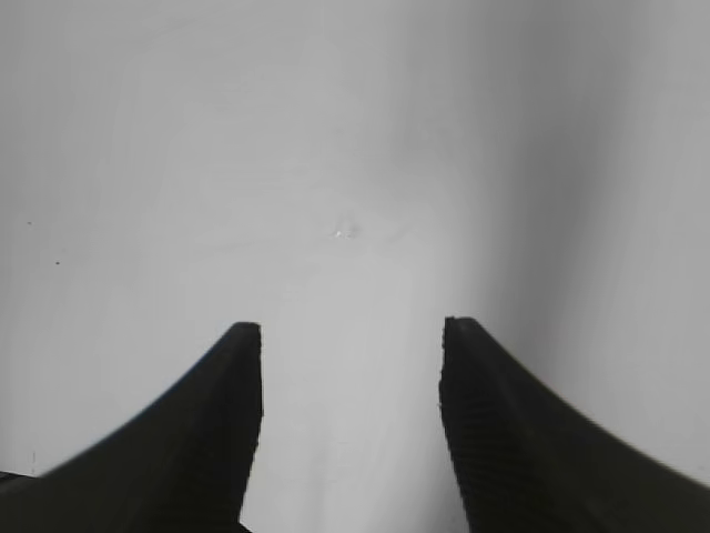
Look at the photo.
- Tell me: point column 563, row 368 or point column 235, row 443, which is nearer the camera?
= point column 235, row 443
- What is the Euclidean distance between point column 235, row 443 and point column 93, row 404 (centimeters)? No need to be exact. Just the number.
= 31
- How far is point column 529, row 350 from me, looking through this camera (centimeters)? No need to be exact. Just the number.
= 32
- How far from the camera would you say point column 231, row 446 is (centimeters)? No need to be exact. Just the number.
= 10
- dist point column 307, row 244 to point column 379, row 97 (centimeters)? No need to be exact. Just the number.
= 10
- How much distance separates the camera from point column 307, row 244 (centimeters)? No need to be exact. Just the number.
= 33
